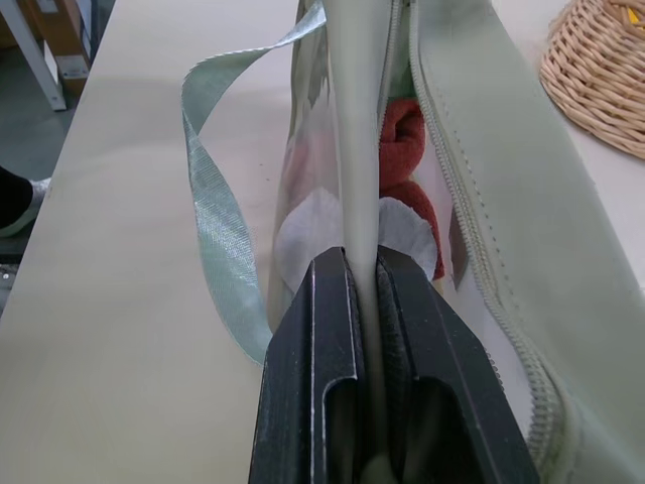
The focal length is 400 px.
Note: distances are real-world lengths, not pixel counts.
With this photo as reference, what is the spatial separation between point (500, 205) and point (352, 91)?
0.043 meters

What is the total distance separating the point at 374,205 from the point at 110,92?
0.335 meters

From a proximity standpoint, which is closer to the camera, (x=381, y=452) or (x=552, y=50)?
(x=381, y=452)

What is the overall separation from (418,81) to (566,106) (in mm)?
351

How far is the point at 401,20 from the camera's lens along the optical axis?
0.105 m

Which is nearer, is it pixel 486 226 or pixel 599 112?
pixel 486 226

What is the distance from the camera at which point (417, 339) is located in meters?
0.061

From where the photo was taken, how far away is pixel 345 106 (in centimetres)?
8.6

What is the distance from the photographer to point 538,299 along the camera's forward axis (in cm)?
8.4

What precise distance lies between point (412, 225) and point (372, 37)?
0.049 m

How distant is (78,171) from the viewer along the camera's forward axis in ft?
0.928

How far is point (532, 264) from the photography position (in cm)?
8.6

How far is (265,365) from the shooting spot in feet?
0.208

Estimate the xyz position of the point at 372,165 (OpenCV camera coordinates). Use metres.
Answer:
(0.012, -0.016, 0.085)

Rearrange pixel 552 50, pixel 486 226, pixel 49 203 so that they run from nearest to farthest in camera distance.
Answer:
pixel 486 226
pixel 49 203
pixel 552 50

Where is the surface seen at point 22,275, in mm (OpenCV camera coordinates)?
(-174, 20, 233)

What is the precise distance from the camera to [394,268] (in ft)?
0.243

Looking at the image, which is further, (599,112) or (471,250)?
(599,112)

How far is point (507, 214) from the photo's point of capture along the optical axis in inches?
3.60

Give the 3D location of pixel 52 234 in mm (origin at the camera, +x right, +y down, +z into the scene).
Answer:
(-169, -5, 252)

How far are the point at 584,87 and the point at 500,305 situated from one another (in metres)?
0.377

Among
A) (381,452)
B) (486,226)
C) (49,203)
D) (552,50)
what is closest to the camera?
(381,452)
